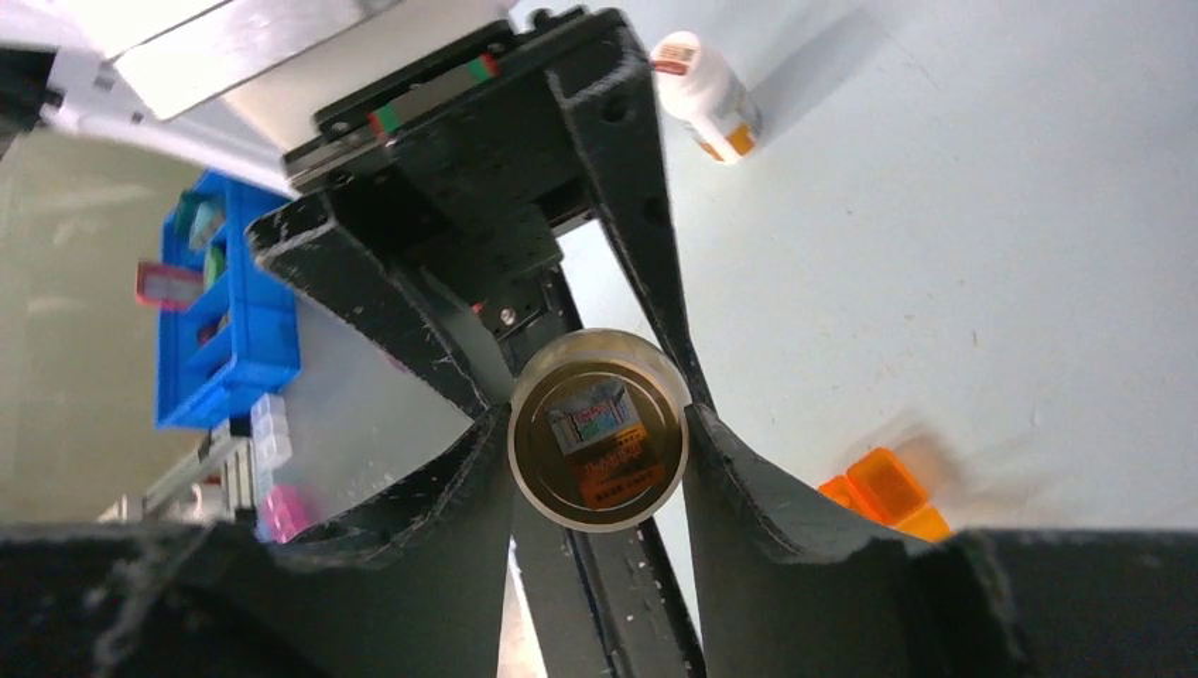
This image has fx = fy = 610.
The container at 601,396 lies at roughly 0.132 m from the camera.
The real-world distance between the container at 601,396 and the white pill bottle at 705,98 is approximately 0.323 m.
The white pill bottle at 705,98 measures 0.044 m across.
